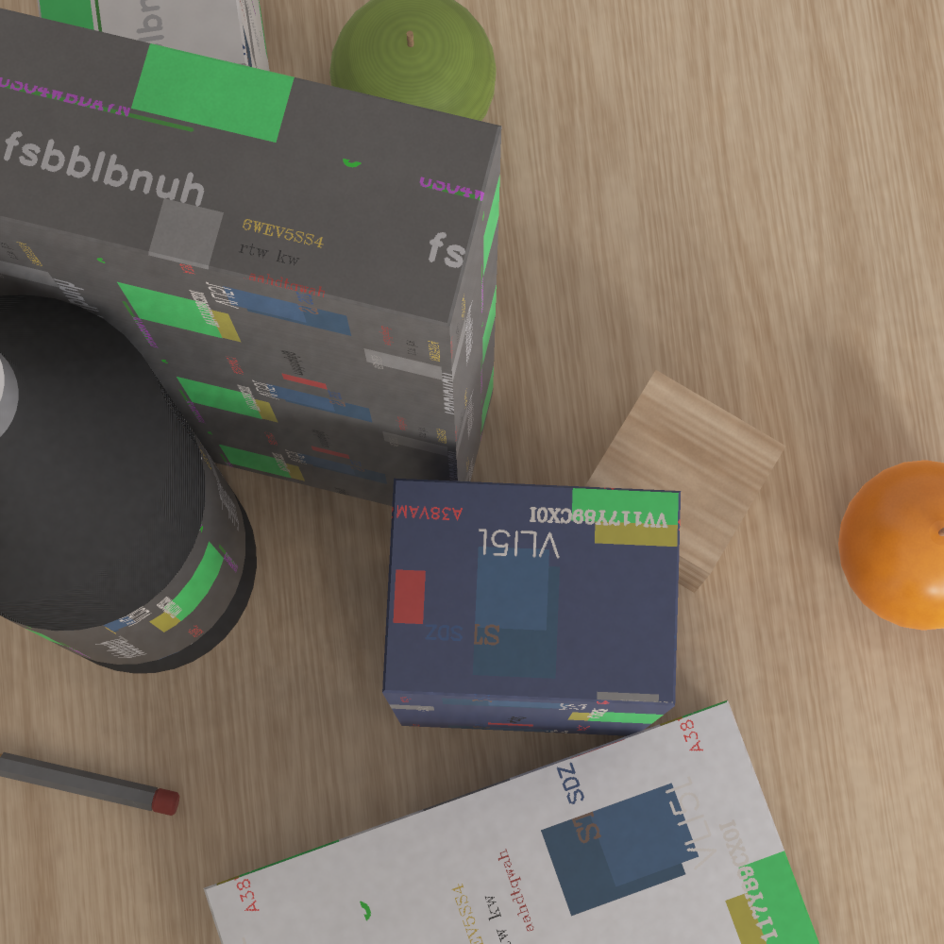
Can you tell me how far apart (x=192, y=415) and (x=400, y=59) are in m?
0.17

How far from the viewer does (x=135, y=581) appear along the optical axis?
615mm

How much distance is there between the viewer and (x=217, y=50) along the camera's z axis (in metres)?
0.68

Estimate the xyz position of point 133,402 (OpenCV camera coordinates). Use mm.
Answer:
(-94, -19, 569)

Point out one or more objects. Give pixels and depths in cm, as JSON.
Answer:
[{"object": "block", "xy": [691, 463], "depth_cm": 75.9}]

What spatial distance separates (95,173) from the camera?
1.702ft

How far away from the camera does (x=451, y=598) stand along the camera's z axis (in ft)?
2.10

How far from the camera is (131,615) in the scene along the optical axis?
2.146ft

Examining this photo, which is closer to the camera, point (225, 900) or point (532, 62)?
point (225, 900)

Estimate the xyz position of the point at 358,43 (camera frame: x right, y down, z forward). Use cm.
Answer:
(-4.4, -16.4, 79.0)

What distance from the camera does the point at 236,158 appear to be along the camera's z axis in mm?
519

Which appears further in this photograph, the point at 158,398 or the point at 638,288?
the point at 638,288

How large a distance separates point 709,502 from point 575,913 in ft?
0.51

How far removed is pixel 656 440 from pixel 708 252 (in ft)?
0.35

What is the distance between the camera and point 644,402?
76.4 centimetres

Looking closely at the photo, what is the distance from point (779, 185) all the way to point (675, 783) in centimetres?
25.1

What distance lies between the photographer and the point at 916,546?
2.465 ft

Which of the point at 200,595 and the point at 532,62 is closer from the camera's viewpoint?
the point at 200,595
